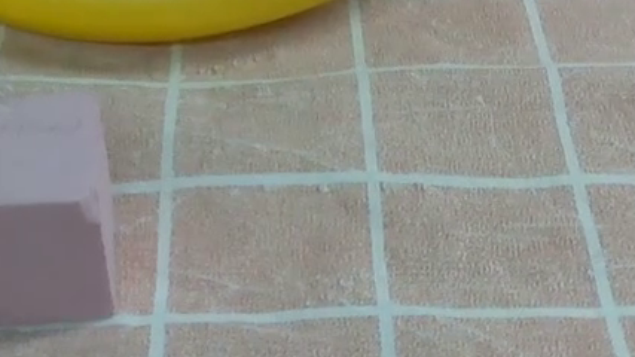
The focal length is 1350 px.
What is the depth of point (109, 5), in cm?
35.2
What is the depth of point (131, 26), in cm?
35.3
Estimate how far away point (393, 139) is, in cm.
32.8
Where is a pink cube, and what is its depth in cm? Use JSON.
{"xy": [21, 162], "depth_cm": 27.2}
